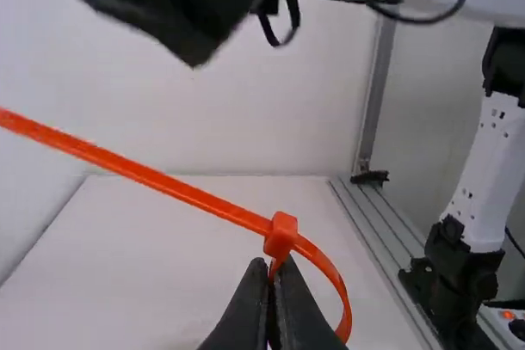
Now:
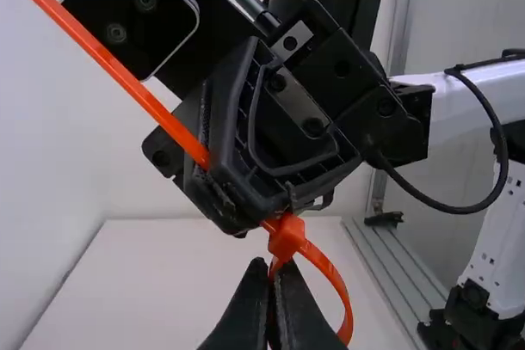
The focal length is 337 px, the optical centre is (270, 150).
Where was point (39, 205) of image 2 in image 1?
[11, 153]
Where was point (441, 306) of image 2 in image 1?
[421, 255]
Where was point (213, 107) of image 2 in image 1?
moved
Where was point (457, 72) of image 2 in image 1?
moved
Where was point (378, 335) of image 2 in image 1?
[360, 283]
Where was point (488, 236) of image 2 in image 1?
[473, 174]
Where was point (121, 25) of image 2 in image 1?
moved
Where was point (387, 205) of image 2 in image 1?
[373, 164]
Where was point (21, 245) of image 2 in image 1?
out of view
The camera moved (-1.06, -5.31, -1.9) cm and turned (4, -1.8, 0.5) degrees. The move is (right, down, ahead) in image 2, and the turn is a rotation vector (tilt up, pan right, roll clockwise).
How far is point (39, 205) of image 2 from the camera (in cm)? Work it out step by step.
In image 1: (11, 153)
Lens distortion: small
Corrected for the turn = (11, 153) rotated by (-4, 1.8, -0.5) degrees = (27, 178)
Shift in y = 178 - 205 = -27 px
Pixels from centre = 178 - 150 = 28 px
Depth = (focal length × move down - pixels from centre × move ahead) / shift = (337 × (-5.31) - 28 × (-1.9)) / (-27) = (-1789.47 - (-53.2)) / (-27) = -1736.27 / (-27) = 64.3 cm
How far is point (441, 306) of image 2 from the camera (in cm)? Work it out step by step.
In image 1: (421, 255)
Lens distortion: small
Corrected for the turn = (421, 255) rotated by (-4, 1.8, -0.5) degrees = (439, 282)
Shift in y = 282 - 306 = -24 px
Pixels from centre = 282 - 150 = 132 px
Depth = (focal length × move down - pixels from centre × move ahead) / shift = (337 × (-5.31) - 132 × (-1.9)) / (-24) = (-1789.47 - (-250.8)) / (-24) = -1538.67 / (-24) = 64.1 cm
